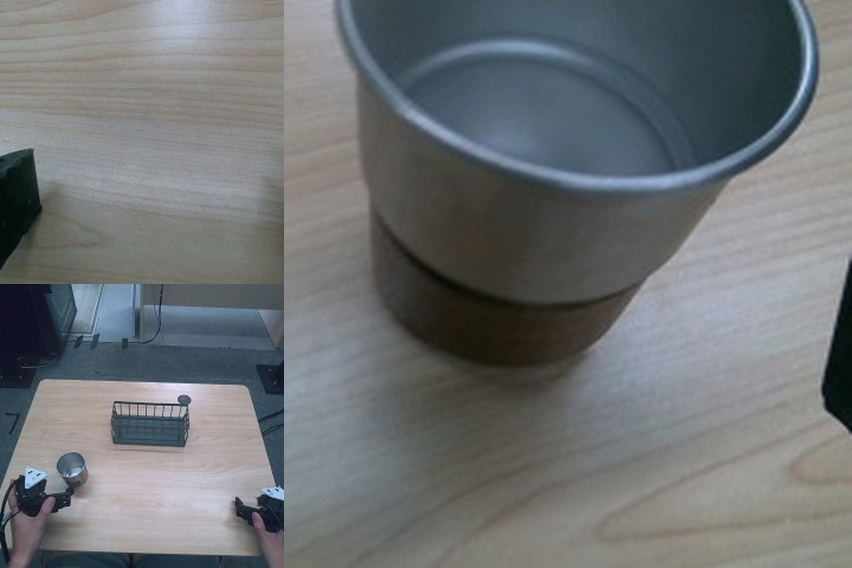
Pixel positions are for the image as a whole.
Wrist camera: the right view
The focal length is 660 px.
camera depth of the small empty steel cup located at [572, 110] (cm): 15.2
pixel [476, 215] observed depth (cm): 10.0
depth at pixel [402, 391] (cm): 15.5
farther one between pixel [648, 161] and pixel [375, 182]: pixel [648, 161]
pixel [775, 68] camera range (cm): 12.5
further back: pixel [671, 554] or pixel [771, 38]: pixel [671, 554]
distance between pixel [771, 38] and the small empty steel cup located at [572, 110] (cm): 4.4
